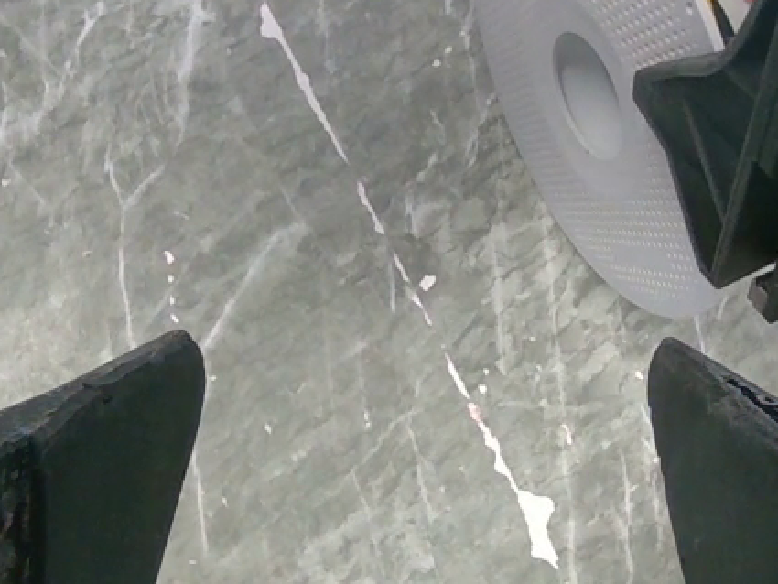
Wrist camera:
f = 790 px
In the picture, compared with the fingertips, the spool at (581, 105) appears higher.
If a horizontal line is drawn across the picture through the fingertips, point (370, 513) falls below it.
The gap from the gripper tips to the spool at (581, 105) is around 0.218 m.
